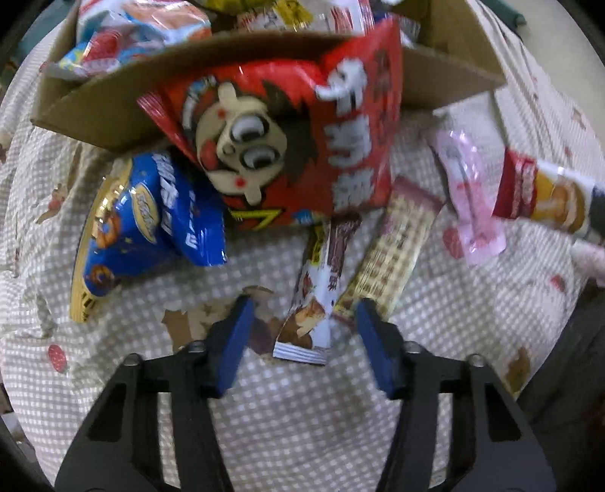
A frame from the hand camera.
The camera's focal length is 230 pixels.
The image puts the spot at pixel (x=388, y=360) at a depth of seven centimetres.
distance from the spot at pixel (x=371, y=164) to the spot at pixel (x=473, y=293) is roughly twelve centimetres
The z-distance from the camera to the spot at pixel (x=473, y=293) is thirteen centimetres.
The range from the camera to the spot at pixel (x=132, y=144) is twelve centimetres.
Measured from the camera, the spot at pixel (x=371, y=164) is nine centimetres away.
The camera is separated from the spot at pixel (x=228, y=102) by seven centimetres.
